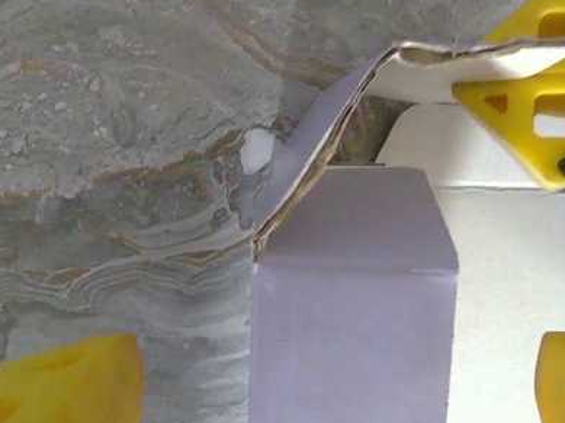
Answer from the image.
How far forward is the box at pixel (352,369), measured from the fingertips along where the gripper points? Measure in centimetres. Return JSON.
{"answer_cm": 1.2}

